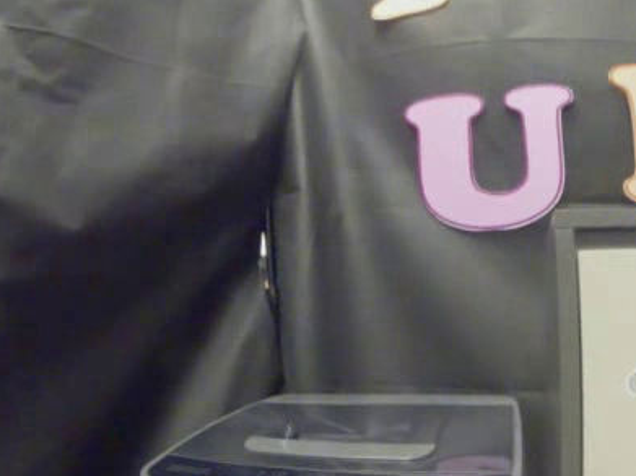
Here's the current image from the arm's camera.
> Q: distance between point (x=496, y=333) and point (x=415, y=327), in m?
approximately 0.132 m
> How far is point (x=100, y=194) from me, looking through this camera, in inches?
approximately 23.3 in
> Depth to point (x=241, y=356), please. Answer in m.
approximately 0.804 m
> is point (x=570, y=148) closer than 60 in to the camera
yes
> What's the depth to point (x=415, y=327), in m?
approximately 0.835 m
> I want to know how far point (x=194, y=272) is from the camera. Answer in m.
approximately 0.752 m
